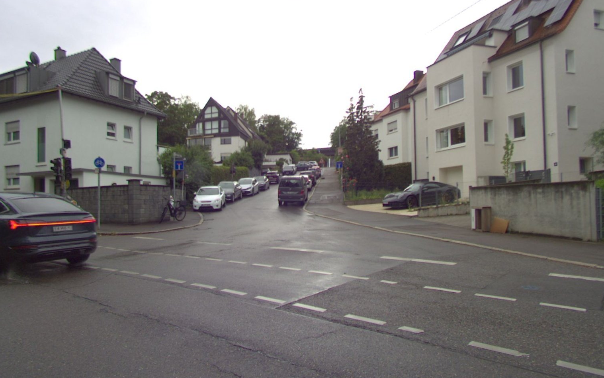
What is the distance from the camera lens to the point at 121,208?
1709 centimetres

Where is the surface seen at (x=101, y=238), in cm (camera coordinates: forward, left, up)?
(723, 379, -91)

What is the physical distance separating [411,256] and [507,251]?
224 centimetres

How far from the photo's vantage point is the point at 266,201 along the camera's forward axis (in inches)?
1228

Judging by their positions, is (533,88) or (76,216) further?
(533,88)

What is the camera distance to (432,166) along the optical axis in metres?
29.5

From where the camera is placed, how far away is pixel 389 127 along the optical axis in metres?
47.3

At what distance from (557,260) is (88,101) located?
2574cm

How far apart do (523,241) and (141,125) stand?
2616 cm

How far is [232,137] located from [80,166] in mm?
44226

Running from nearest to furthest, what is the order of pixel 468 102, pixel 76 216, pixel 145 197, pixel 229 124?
1. pixel 76 216
2. pixel 145 197
3. pixel 468 102
4. pixel 229 124

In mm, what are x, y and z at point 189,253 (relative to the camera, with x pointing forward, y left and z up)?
(9782, 2835, -1584)

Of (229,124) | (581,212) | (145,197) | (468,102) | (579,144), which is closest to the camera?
(581,212)

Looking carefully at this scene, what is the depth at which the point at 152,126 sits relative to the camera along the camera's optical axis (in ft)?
98.5

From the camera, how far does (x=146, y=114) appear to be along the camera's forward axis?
94.7ft

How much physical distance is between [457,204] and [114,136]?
22223 mm

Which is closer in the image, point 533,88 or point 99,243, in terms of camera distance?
point 99,243

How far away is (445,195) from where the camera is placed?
69.8 feet

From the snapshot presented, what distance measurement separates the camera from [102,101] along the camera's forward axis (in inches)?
993

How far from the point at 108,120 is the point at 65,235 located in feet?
73.3

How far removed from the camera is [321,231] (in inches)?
572

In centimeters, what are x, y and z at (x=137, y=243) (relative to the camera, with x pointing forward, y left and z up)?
(1244, 532, -170)

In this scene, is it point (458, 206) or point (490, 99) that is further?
point (490, 99)
